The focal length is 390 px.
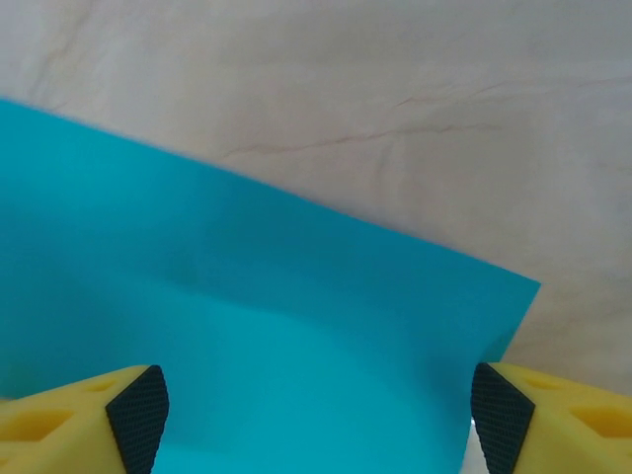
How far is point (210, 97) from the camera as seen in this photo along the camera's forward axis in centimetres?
10.2

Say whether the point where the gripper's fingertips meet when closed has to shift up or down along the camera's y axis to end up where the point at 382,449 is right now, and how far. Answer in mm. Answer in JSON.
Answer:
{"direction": "down", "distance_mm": 23}

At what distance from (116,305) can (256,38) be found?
9.6 centimetres

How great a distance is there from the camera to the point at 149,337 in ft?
0.420

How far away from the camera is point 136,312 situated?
0.419 ft

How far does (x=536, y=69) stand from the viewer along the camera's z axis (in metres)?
0.076

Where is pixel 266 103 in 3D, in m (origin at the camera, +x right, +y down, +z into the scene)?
(-0.011, -0.034, 0.097)

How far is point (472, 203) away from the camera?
0.280ft

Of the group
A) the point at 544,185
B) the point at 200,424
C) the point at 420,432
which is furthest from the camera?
the point at 200,424

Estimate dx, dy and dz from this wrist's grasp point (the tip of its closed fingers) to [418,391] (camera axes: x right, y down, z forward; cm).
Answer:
(2.6, 0.4, 0.6)

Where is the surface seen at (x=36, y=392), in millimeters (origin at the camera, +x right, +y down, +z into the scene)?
(-113, 63, 157)

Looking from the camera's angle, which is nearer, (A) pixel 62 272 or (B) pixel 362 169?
(B) pixel 362 169

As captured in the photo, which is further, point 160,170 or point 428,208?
point 160,170

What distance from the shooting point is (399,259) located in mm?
93

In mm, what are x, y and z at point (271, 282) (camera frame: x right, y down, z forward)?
(-11, 12, 107)

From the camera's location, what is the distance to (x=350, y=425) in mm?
108

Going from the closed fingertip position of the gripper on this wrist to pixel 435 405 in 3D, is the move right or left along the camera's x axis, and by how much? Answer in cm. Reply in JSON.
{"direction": "right", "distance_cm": 3.0}

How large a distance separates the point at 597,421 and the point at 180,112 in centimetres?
11.7

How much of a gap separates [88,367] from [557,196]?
15.8 centimetres

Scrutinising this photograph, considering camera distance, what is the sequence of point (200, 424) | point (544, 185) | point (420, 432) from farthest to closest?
1. point (200, 424)
2. point (420, 432)
3. point (544, 185)

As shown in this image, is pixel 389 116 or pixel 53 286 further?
pixel 53 286

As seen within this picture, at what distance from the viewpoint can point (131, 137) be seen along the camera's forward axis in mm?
114

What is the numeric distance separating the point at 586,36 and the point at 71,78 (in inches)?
5.22

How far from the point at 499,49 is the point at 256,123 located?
57 mm

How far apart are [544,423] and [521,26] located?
0.074 meters

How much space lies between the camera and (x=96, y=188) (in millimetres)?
123

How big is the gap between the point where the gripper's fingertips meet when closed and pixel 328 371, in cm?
1.5
